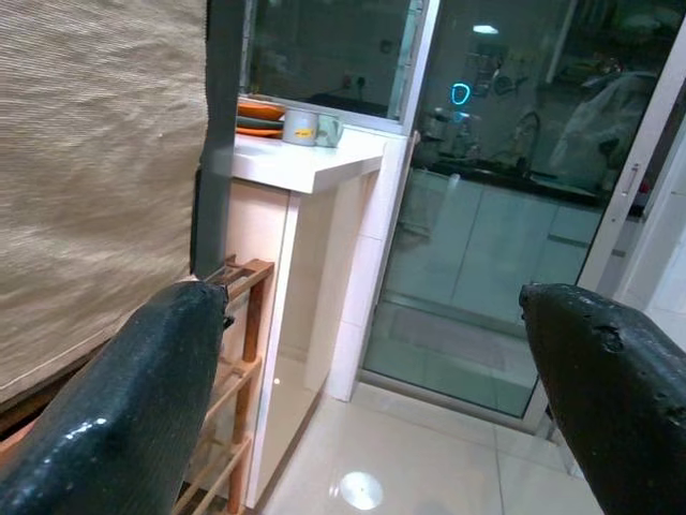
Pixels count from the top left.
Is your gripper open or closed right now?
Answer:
My gripper is open.
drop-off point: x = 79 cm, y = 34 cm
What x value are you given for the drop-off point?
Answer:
The x value for the drop-off point is 79 cm.
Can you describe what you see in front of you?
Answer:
I see a tiled indoor area with a wooden rack beside a white-topped cabinet holding cups and dishes, and a glass door with a kitchen behind it, all framed by my two dark gripper fingers.
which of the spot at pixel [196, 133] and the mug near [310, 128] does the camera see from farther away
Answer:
the mug near [310, 128]
